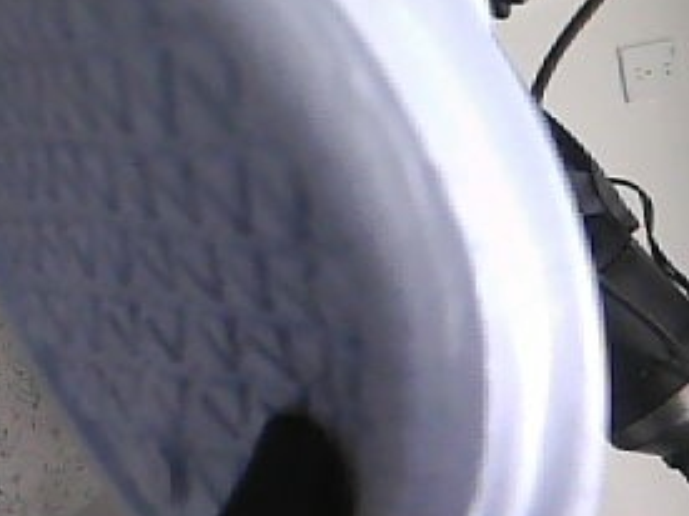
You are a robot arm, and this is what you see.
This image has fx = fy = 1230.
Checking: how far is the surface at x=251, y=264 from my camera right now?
Roughly 10.1 cm from the viewpoint.
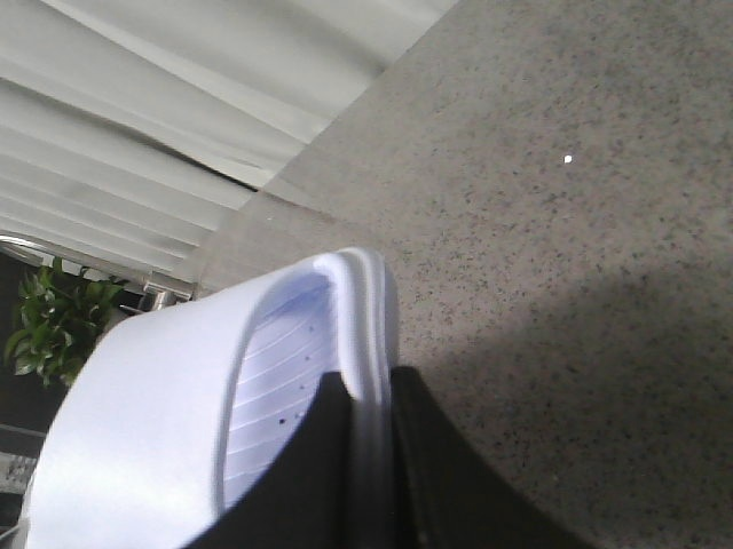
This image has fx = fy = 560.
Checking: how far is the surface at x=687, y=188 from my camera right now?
Roughly 24.1 cm from the viewpoint.
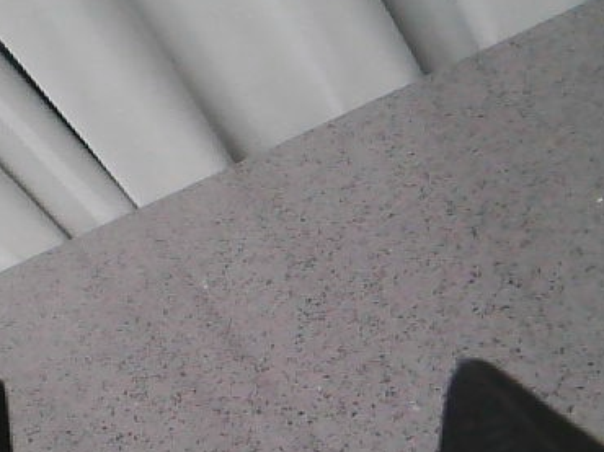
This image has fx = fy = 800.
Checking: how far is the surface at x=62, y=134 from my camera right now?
Roughly 66.1 cm from the viewpoint.
